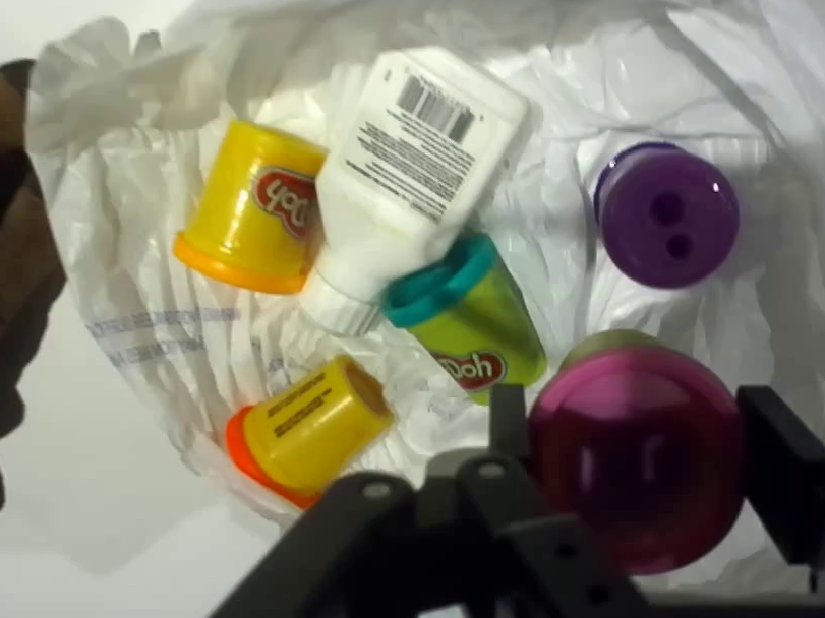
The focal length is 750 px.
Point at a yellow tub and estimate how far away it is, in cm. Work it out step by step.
Position in the image: (249, 206)
Edges: (231, 286), (285, 132)
Size in pixels = sqrt((285 - 231)^2 + (286 - 132)^2) = 163 px
Physical size ≈ 6.0 cm
Distance from the camera = focal length * physical size / size in pixels = 750 * 6.0 / 163 = 27.6 cm
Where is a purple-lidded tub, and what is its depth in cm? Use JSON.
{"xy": [669, 222], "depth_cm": 24.8}
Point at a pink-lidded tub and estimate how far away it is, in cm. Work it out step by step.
Position in the image: (631, 456)
Edges: (559, 370), (730, 530)
Size in pixels = sqrt((730 - 559)^2 + (530 - 370)^2) = 234 px
Physical size ≈ 5.2 cm
Distance from the camera = focal length * physical size / size in pixels = 750 * 5.2 / 234 = 16.7 cm
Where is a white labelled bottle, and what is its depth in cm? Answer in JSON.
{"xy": [413, 150], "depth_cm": 26.7}
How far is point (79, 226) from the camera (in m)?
0.281
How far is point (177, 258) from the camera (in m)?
0.280
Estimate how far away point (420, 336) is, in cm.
28.9
